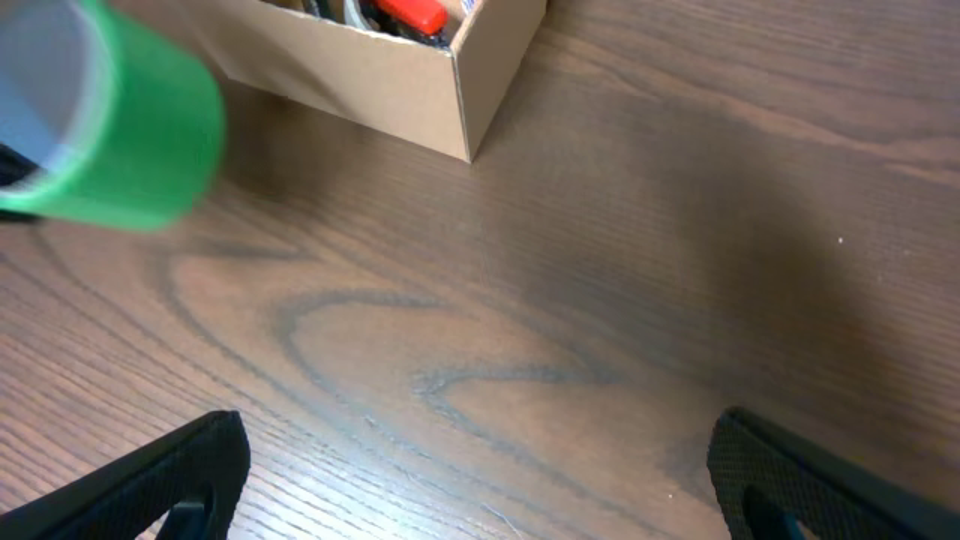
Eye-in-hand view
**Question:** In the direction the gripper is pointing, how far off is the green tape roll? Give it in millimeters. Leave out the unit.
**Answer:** 112

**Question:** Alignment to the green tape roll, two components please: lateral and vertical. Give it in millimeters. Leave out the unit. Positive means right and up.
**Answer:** [-134, 29]

